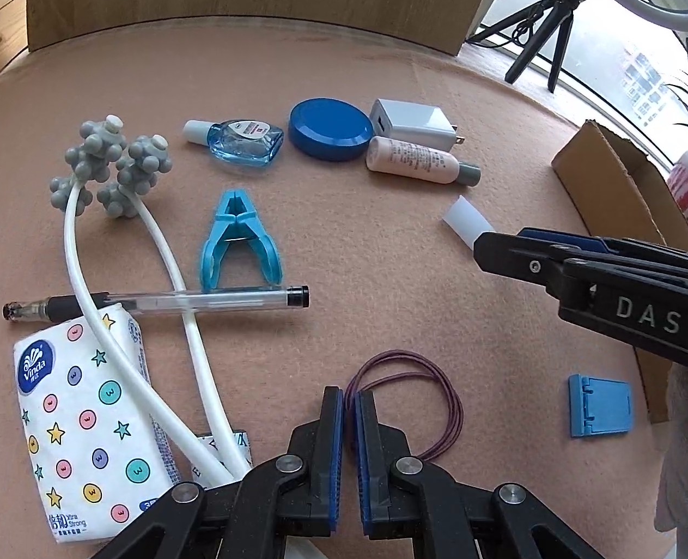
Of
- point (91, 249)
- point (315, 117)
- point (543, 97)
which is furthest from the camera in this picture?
point (543, 97)

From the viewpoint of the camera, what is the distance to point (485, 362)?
0.147 m

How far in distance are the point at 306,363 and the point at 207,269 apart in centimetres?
5.3

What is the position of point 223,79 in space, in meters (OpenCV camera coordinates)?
(-0.086, -0.147, 0.200)

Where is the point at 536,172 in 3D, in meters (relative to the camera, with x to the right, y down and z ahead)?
(0.163, -0.095, 0.242)

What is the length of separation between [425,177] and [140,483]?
0.639 ft

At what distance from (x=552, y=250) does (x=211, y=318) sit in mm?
137

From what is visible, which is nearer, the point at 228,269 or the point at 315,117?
the point at 228,269

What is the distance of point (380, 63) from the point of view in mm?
256

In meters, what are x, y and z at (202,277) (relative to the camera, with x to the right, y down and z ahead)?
(-0.052, -0.001, 0.117)

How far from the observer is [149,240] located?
0.438 feet

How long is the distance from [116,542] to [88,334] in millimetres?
68

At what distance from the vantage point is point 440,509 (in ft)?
0.189

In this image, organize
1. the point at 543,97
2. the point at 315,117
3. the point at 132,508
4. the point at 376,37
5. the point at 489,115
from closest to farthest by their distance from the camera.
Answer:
the point at 132,508 < the point at 315,117 < the point at 489,115 < the point at 376,37 < the point at 543,97

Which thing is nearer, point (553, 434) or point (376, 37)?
point (553, 434)

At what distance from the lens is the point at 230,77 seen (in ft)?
0.663

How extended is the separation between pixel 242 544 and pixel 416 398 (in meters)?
0.099

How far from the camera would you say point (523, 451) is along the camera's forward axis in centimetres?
13.0

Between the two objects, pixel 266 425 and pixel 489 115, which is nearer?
pixel 266 425

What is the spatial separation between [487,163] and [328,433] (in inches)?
8.58

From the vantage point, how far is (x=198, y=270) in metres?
0.133

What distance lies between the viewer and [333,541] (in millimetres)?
97

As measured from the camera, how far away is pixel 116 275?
0.122 metres
